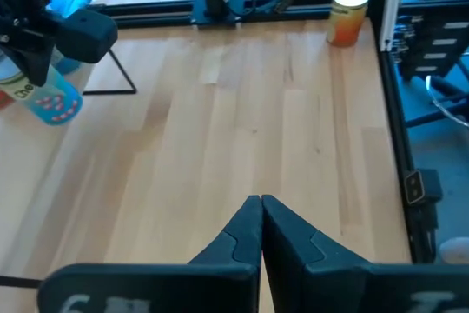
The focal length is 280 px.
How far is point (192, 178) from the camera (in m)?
0.51
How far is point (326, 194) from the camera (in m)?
0.47
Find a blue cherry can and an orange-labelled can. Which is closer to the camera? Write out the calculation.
Blue cherry can: pixel (52, 100), depth ≈ 40.8 cm
Orange-labelled can: pixel (347, 13), depth ≈ 53.4 cm
Comparison: 40.8 < 53.4
Closer: blue cherry can
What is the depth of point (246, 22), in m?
0.68
